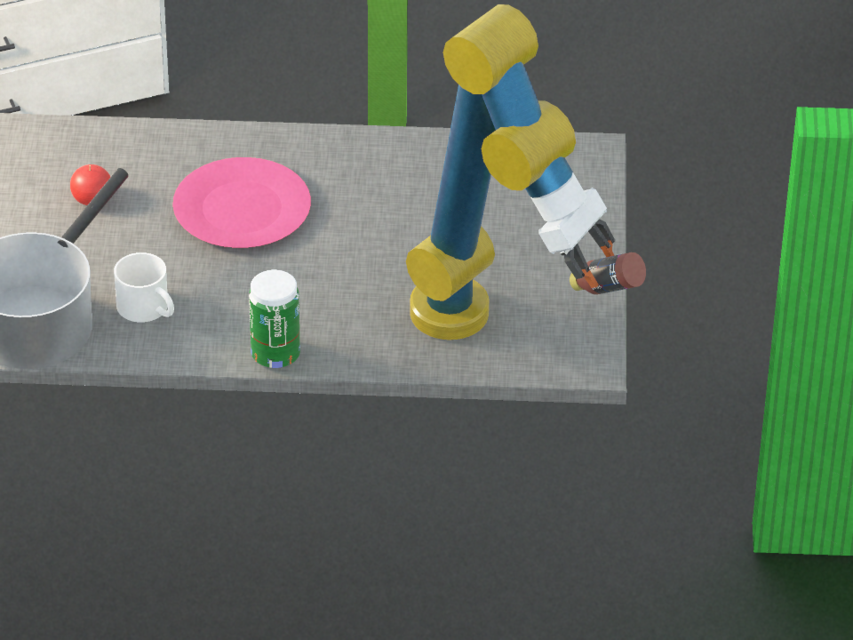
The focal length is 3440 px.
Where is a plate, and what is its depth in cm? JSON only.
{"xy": [242, 202], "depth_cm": 576.0}
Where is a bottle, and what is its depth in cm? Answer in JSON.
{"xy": [613, 274], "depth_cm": 519.3}
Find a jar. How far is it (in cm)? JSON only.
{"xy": [275, 319], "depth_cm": 539.4}
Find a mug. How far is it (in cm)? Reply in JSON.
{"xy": [142, 288], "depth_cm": 549.9}
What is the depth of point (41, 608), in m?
6.055
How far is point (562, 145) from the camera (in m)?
5.146
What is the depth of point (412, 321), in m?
5.547
